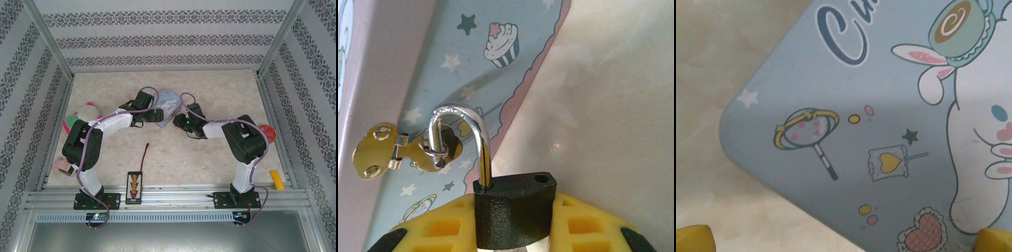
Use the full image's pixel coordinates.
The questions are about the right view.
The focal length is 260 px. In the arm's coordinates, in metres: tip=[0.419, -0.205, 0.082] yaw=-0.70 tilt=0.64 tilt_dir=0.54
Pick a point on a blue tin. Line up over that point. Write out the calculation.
Blue tin: at (853, 116)
Spot straight below the gripper: (844, 240)
Error right in the image ≈ -0.001 m
Error up in the image ≈ 0.043 m
Image right, in the arm's axes = (cos(yaw), sin(yaw)) = (cos(-0.70), sin(-0.70)) = (0.765, -0.644)
Image up, in the arm's axes = (-sin(yaw), cos(yaw)) = (0.644, 0.765)
Move = error right · image right + error up · image up = -0.001 · (0.765, -0.644) + 0.043 · (0.644, 0.765) = (0.027, 0.034) m
Goal = tip + move = (0.419, -0.205) + (0.027, 0.034) = (0.446, -0.171) m
Distance to move = √(0.027² + 0.034²) = 0.043 m
Lined up already (within 0.02 m)? 0.043 ≥ 0.02, so no
